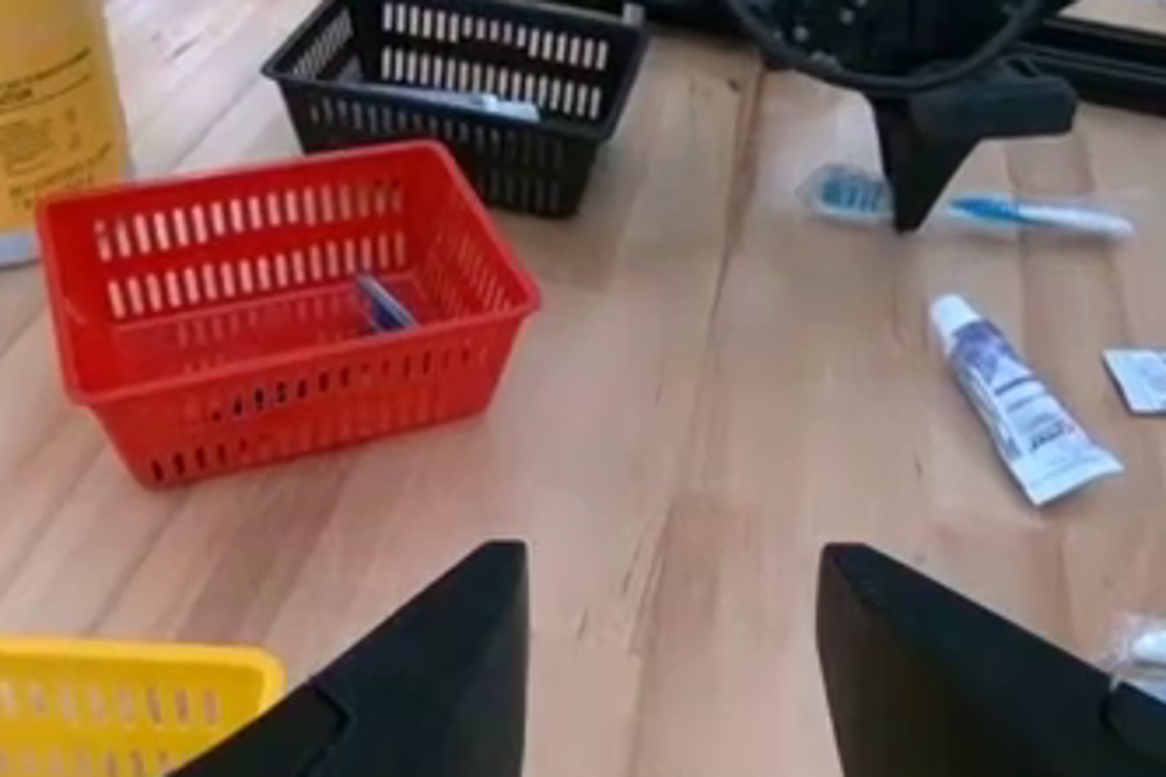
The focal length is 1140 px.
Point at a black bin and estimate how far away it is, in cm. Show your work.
Position in the image: (393, 40)
Endpoints: (273, 59), (613, 124)
Apparent span = sqrt((613 - 273)**2 + (124 - 59)**2) = 346 px
Actual span ~ 17.0 cm
Distance from the camera = focal length * actual span / apparent span = 1140 * 17.0 / 346 = 56.0 cm
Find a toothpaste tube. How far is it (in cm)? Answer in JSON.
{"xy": [1052, 460], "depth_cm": 41.7}
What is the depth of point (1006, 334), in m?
0.491
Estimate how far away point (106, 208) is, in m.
0.411
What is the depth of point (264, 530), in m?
0.375
